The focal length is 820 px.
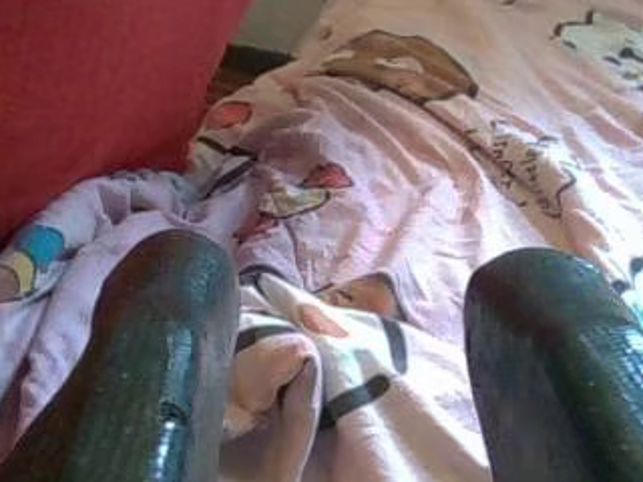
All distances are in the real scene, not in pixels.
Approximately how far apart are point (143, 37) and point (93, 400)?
1.511ft

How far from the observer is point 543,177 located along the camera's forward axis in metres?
0.693

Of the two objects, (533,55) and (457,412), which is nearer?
(457,412)

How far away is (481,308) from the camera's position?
101 mm

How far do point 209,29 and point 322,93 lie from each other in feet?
0.764

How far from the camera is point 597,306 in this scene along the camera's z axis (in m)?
0.083

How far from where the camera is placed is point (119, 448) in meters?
0.060

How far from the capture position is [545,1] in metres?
1.058

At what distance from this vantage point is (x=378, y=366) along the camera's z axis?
41.3cm

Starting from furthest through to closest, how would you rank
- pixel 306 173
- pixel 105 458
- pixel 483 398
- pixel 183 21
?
pixel 306 173 > pixel 183 21 > pixel 483 398 > pixel 105 458

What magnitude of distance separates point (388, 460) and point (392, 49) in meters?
0.603

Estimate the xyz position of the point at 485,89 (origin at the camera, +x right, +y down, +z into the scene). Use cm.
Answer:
(16.8, -15.6, 84.0)

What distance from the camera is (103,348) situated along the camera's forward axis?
73mm

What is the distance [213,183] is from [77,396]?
0.671 meters

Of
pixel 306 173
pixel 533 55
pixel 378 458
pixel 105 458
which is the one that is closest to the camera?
pixel 105 458

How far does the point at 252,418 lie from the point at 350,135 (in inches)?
15.95

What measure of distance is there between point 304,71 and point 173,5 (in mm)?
403

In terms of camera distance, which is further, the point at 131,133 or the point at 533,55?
the point at 533,55

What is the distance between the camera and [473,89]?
0.836m

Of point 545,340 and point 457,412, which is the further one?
point 457,412

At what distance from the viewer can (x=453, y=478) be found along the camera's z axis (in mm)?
398

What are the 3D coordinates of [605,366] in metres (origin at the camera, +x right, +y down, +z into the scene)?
(0.025, 0.011, 0.071)

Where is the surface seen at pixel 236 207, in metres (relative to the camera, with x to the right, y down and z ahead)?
(-0.072, -0.027, 0.669)
